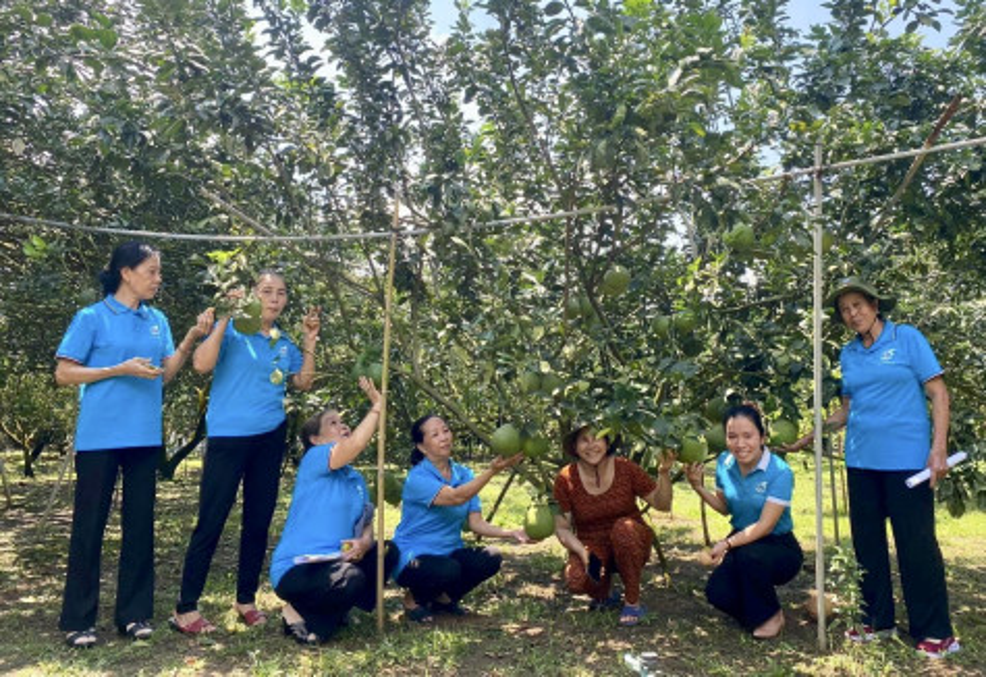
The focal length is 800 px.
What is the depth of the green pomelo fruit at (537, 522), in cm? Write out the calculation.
Opposite edges: (539, 504), (539, 540)
Physical size ≈ 17.0 cm
Apparent size = 540 − 504 = 36 px
Depth = focal length × physical size / apparent size = 800 × 17.0 / 36 = 377.8 cm
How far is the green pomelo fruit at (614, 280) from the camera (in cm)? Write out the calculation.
Opposite edges: (616, 265), (616, 295)
Physical size ≈ 13.7 cm
Apparent size = 295 − 265 = 30 px
Depth = focal length × physical size / apparent size = 800 × 13.7 / 30 = 365.3 cm
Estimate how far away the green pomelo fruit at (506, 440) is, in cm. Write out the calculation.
Opposite edges: (506, 423), (506, 457)
Physical size ≈ 14.5 cm
Apparent size = 457 − 423 = 34 px
Depth = focal length × physical size / apparent size = 800 × 14.5 / 34 = 341.2 cm
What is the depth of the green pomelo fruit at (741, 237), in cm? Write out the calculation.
Opposite edges: (723, 237), (755, 237)
Physical size ≈ 12.4 cm
Apparent size = 755 − 723 = 32 px
Depth = focal length × physical size / apparent size = 800 × 12.4 / 32 = 310.0 cm
